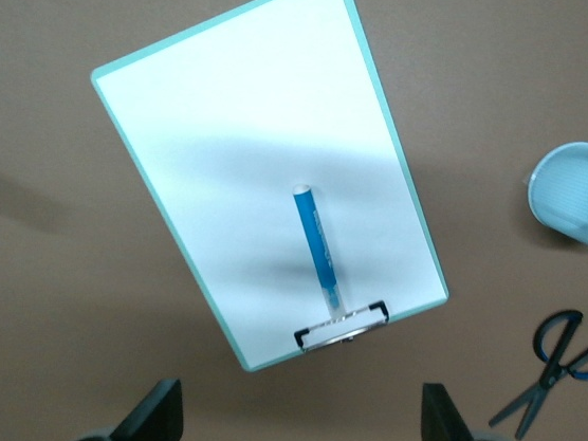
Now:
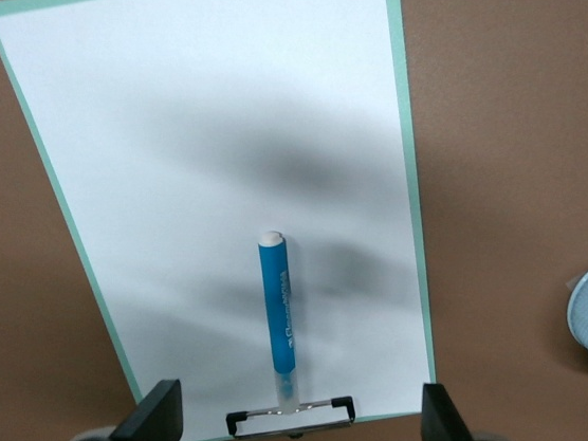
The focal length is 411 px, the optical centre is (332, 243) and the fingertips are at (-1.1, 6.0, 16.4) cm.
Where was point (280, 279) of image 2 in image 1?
[313, 216]
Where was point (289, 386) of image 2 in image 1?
[335, 298]
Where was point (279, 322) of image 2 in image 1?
[318, 247]
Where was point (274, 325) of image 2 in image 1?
[315, 251]
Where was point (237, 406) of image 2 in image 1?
[300, 325]
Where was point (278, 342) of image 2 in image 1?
[320, 262]
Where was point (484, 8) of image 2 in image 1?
out of view
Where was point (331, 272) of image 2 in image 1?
[348, 205]
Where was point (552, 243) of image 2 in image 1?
[504, 153]
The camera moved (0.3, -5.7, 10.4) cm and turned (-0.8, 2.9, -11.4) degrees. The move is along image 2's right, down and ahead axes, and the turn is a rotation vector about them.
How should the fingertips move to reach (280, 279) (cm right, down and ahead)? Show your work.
Match in image 1: (313, 216)
Lens distortion: small
Corrected for the turn = (313, 216) rotated by (0.8, -2.9, 11.4) degrees = (299, 205)
Parallax in y = 205 − 279 = -74 px
Pixels from centre = 205 − 243 = -38 px
Depth = (focal length × move down − pixels from centre × move ahead) / parallax = (411 × (-5.7) − (-38) × 10.4) / (-74) = (-2342.7 − (-395.2)) / (-74) = -1947.5 / (-74) = 26.3 cm
Right of the camera = (x − centre x) × depth / focal length = (280 − 332) × 26.3 / 411 = -3.3 cm
Down from the camera = (y − centre y) × depth / focal length = (279 − 243) × 26.3 / 411 = 2.3 cm
From the fingertips = (right, down, depth) − fingertips = (-3.3, 2.3, 26.3) − (-1.1, 6.0, 16.4) = (-2.2, -3.7, 9.9) cm
Would the fingertips close on that exact spot? no
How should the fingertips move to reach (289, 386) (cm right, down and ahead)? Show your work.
Match in image 1: (335, 298)
Lens distortion: small
Corrected for the turn = (335, 298) rotated by (0.8, -2.9, 11.4) degrees = (304, 290)
Parallax in y = 290 − 386 = -96 px
Pixels from centre = 290 − 243 = 47 px
Depth = (focal length × move down − pixels from centre × move ahead) / parallax = (411 × (-5.7) − 47 × 10.4) / (-96) = (-2342.7 − 488.8) / (-96) = -2831.5 / (-96) = 29.5 cm
Right of the camera = (x − centre x) × depth / focal length = (289 − 332) × 29.5 / 411 = -3.1 cm
Down from the camera = (y − centre y) × depth / focal length = (386 − 243) × 29.5 / 411 = 10.3 cm
From the fingertips = (right, down, depth) − fingertips = (-3.1, 10.3, 29.5) − (-1.1, 6.0, 16.4) = (-2.0, 4.3, 13.1) cm
Would the fingertips close on that exact spot? no
